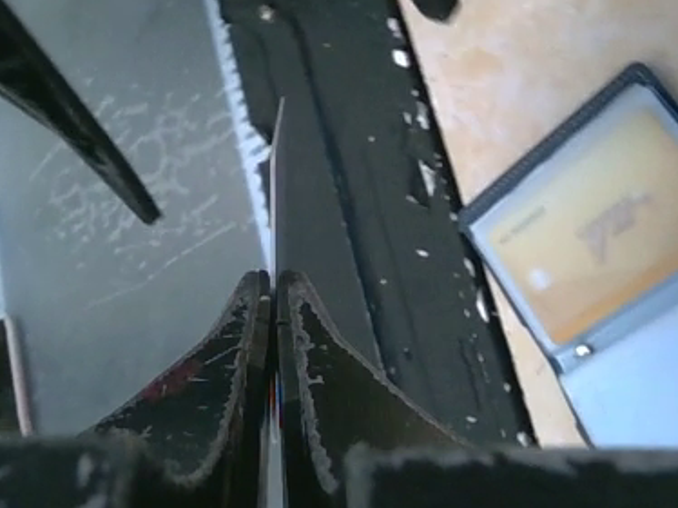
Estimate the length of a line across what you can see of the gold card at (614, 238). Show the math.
True span ≈ 6.3 cm
Endpoints: (559, 153), (646, 288)
Span in pixels = √((646 - 559)² + (288 - 153)²) = 161 px
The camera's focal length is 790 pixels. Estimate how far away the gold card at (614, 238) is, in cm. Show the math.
Depth = focal length × true span / span in pixels = 790 × 6.3 / 161 = 30.9 cm
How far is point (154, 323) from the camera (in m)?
0.521
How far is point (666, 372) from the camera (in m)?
0.280
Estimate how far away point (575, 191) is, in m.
0.312
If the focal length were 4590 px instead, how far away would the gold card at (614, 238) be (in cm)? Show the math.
Depth = focal length × true span / span in pixels = 4590 × 6.3 / 161 = 179.6 cm
